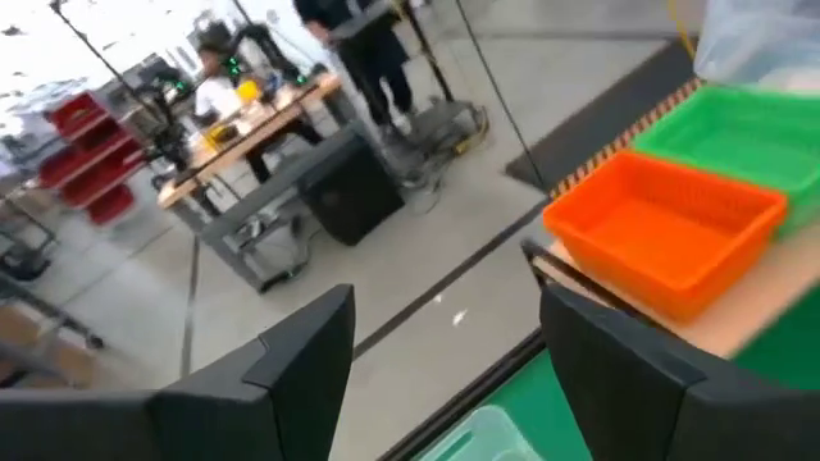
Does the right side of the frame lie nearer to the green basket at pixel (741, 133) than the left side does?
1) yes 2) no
1
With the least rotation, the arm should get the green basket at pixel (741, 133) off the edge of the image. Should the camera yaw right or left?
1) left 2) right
1
